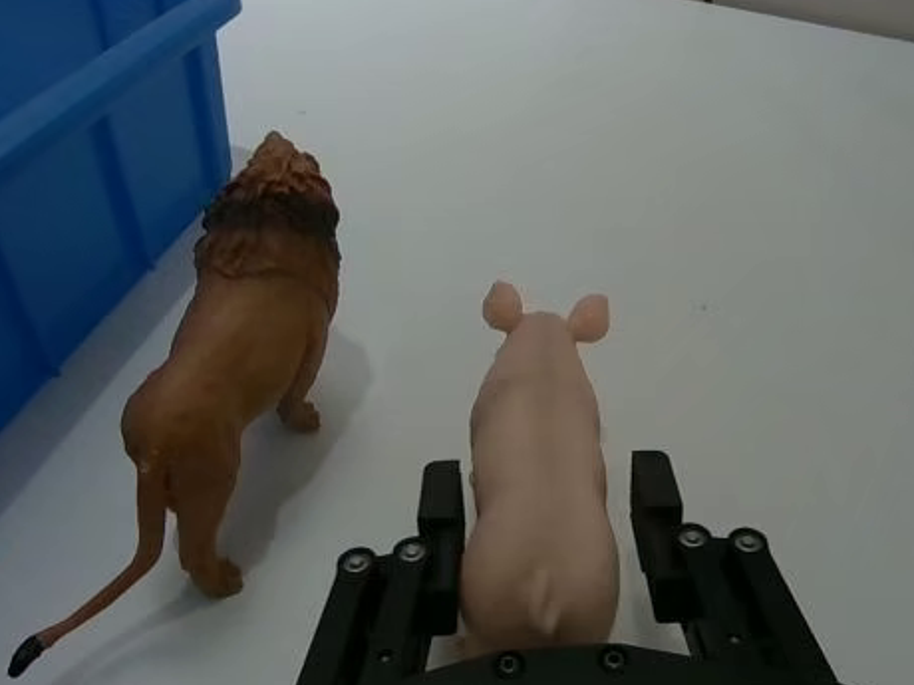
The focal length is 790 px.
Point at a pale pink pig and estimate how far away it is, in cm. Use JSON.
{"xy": [541, 461], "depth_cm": 15.9}
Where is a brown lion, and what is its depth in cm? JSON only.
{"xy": [239, 346], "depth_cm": 16.8}
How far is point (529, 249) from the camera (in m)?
0.286
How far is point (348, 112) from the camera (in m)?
0.343
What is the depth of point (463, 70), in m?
0.384
